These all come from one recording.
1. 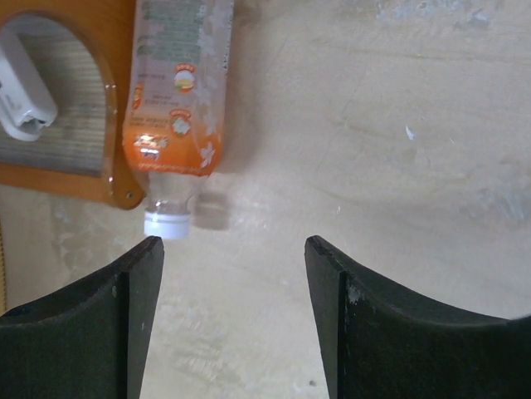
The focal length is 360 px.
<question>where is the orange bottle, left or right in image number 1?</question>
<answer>left</answer>
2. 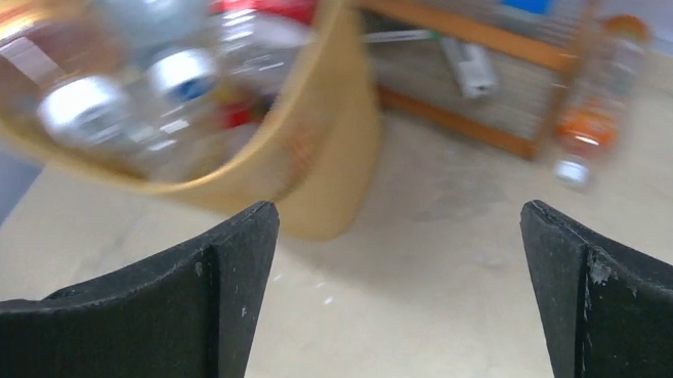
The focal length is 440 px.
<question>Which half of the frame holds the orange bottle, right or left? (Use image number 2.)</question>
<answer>right</answer>
